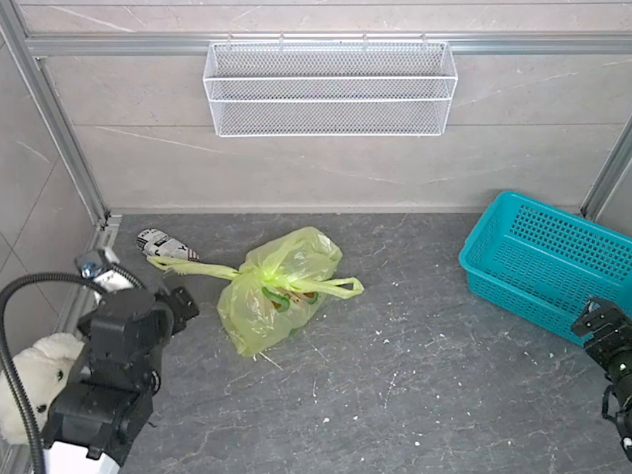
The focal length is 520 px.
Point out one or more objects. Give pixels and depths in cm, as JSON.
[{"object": "white wire mesh basket", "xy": [390, 94], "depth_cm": 90.1}]
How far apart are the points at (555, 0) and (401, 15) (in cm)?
26.3
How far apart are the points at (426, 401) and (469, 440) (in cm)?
9.6
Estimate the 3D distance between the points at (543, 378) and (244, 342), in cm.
57.0
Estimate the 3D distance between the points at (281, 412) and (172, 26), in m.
0.716
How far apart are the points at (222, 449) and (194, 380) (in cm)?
14.4
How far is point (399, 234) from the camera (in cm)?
119.3
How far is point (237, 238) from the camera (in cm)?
119.1
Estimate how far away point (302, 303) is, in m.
0.976
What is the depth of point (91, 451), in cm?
47.5
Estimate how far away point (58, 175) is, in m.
1.099
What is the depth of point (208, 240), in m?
1.185
